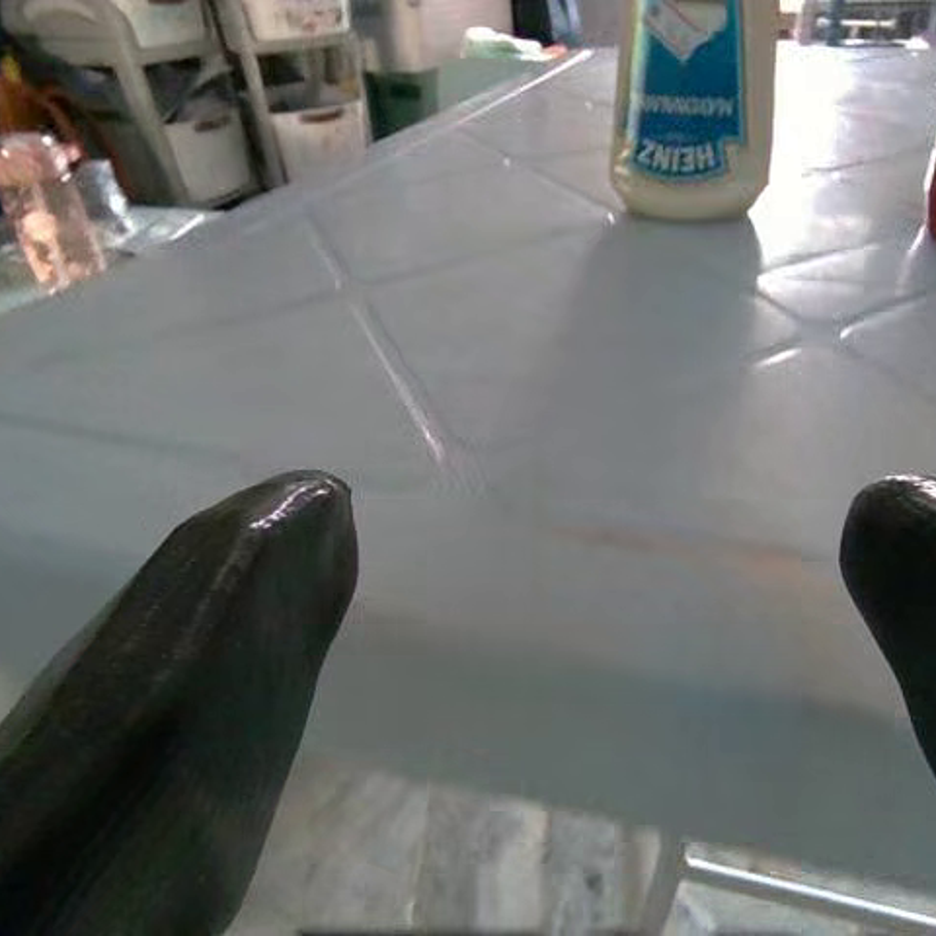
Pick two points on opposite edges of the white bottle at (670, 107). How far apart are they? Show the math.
Actual size ~ 5.5 cm
Edge pixels: (615, 105), (773, 112)
Apparent size = sqrt((773 - 615)**2 + (112 - 105)**2) = 158 px
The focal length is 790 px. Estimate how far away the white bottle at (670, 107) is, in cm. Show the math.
Depth = focal length * actual size / apparent size = 790 * 5.5 / 158 = 27.5 cm
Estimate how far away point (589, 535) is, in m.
0.144
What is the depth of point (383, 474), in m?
0.160
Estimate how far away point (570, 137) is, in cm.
42.0
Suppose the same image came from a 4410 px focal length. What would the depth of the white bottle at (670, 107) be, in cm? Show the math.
Depth = focal length * actual size / apparent size = 4410 * 5.5 / 158 = 153.5 cm
